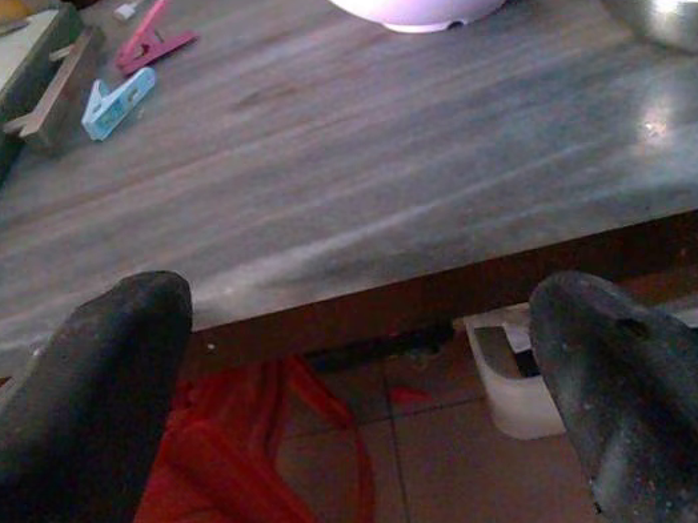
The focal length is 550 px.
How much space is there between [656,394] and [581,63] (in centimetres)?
16.9

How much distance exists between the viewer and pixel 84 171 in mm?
248

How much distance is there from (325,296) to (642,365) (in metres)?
0.113

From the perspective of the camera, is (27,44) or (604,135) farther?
(27,44)

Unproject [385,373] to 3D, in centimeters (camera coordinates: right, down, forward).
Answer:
(6.1, 19.0, 92.0)

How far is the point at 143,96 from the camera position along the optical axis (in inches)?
11.31

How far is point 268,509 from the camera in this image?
1.704 ft

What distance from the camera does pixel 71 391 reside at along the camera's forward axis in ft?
0.201

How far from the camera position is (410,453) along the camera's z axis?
2.761 feet

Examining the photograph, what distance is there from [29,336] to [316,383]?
599 mm

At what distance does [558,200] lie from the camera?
6.29 inches

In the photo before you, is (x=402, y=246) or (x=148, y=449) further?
(x=402, y=246)

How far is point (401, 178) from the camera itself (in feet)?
0.602

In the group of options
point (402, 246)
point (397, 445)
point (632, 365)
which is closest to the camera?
point (632, 365)

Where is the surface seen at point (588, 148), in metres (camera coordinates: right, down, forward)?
(0.074, -0.035, 0.171)

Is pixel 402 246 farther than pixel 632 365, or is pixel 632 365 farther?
pixel 402 246

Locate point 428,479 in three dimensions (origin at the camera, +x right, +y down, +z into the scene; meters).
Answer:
(0.119, 0.331, 0.816)

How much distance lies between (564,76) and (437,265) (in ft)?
0.298

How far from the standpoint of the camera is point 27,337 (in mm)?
178

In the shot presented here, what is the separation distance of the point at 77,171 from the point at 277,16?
0.485ft

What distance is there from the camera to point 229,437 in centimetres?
45.5

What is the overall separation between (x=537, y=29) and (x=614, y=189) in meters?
0.102

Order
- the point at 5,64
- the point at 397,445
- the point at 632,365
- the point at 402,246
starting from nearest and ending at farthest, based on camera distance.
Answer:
1. the point at 632,365
2. the point at 402,246
3. the point at 5,64
4. the point at 397,445
